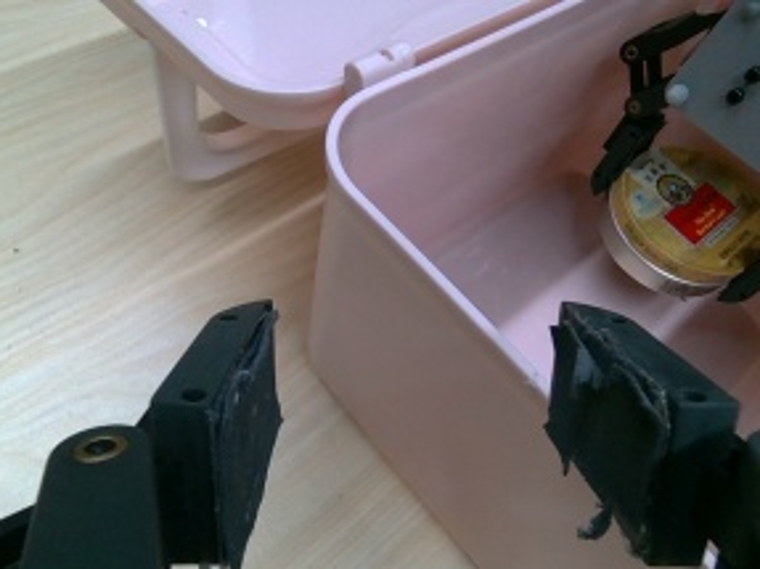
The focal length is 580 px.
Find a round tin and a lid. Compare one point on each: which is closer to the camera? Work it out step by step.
Round tin: pixel (684, 218), depth ≈ 25.1 cm
Lid: pixel (263, 48), depth ≈ 20.7 cm
Compare the depths: 20.7 < 25.1
Answer: lid
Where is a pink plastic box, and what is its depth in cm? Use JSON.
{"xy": [464, 244], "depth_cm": 29.4}
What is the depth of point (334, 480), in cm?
23.0
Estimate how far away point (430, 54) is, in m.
0.177
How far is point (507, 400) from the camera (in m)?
0.136
